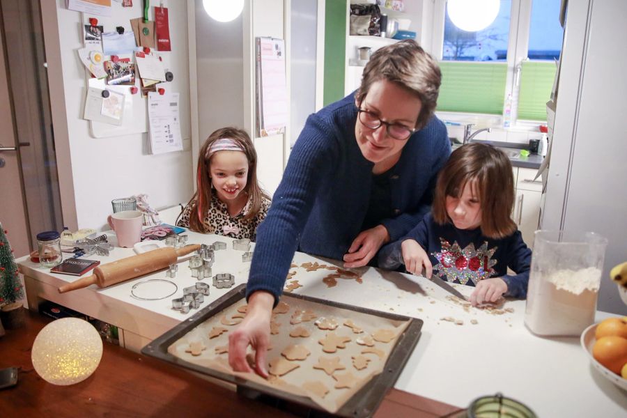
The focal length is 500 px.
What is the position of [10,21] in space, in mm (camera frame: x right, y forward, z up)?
(-1366, 2230, 842)

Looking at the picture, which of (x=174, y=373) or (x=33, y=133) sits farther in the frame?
(x=33, y=133)

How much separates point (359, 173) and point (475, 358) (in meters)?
0.54

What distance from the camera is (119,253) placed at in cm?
144

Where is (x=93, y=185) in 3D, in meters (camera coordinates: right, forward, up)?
(-0.92, 2.08, 0.10)

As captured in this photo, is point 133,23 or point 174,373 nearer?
point 174,373

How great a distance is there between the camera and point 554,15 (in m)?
3.48

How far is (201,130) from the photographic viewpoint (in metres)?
2.56

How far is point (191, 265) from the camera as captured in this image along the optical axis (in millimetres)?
1314

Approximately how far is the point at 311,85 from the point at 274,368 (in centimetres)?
241

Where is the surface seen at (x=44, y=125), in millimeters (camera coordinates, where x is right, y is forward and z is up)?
(-1271, 2340, 396)

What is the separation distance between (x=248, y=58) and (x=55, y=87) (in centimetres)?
85

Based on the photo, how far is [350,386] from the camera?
0.81 meters

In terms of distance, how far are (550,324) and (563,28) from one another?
0.76 meters

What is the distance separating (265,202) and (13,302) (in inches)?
35.7

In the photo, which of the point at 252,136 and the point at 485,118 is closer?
the point at 252,136

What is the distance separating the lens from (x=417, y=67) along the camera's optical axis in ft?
3.23

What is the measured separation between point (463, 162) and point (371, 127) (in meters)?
0.38

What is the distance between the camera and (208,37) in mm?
2406

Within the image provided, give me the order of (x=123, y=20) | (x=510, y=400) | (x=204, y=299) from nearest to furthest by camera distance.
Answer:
(x=510, y=400), (x=204, y=299), (x=123, y=20)

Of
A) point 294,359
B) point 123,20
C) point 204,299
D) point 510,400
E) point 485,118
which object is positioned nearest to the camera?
point 510,400

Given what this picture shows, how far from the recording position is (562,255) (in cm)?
96

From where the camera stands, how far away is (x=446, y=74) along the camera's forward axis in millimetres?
3967
